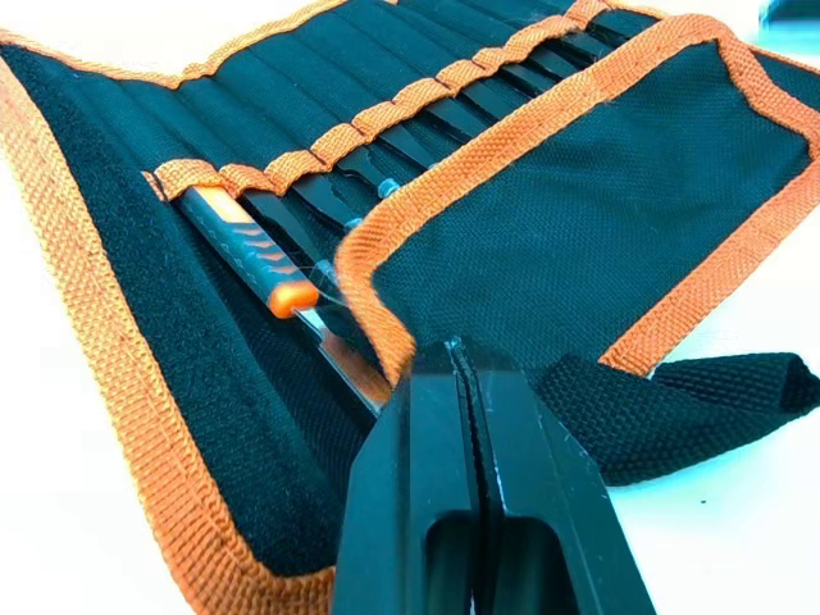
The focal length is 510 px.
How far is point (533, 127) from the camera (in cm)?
13.5
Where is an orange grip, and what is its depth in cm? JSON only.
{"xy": [242, 242], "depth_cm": 11.5}
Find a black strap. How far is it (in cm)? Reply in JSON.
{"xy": [679, 397], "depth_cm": 9.4}
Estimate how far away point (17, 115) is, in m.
0.122
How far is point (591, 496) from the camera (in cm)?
6.0
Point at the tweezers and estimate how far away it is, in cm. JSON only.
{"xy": [442, 109], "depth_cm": 14.4}
